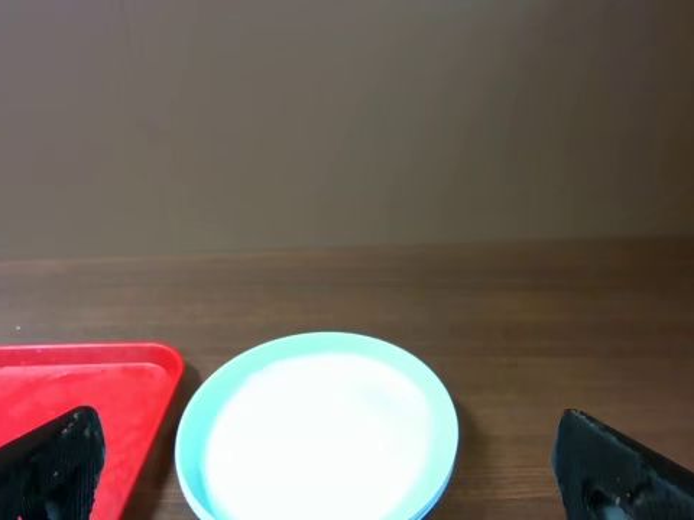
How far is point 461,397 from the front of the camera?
14.40 inches

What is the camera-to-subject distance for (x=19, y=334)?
17.93 inches

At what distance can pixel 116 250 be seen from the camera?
2.050 ft

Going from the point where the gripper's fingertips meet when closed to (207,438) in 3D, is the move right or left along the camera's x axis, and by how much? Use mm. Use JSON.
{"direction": "left", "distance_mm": 92}

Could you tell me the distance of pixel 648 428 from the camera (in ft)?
1.100

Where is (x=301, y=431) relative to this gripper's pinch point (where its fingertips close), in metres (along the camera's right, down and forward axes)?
(-0.028, 0.086, 0.233)

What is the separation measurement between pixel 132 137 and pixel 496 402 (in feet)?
1.632

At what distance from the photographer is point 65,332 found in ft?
1.498

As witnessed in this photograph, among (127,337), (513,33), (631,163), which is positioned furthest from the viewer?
(631,163)

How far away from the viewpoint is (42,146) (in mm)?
561

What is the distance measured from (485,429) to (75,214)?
21.90 inches

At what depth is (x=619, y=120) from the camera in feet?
1.870

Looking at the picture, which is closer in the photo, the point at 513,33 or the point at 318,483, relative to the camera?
the point at 318,483

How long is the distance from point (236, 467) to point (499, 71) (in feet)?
1.615

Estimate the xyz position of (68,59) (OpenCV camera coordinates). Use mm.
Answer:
(-319, -229, 519)

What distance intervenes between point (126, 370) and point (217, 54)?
0.355 metres

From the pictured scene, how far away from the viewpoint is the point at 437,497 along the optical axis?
261 millimetres

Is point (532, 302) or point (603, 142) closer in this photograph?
point (532, 302)

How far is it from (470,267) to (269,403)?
309 millimetres

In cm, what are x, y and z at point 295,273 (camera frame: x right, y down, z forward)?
(-6.1, 1.6, 55.7)

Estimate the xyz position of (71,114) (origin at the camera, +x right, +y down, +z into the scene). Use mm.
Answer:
(-331, -175, 546)

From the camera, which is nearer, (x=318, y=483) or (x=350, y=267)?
(x=318, y=483)

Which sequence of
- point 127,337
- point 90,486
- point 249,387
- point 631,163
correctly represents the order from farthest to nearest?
point 631,163 > point 127,337 > point 249,387 > point 90,486

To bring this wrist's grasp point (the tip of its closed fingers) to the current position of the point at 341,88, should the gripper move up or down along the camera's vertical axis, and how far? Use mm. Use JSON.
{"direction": "up", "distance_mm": 234}

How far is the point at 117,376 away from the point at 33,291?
9.27 inches

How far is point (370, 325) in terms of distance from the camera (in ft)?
1.495

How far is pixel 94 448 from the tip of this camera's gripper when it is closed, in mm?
46
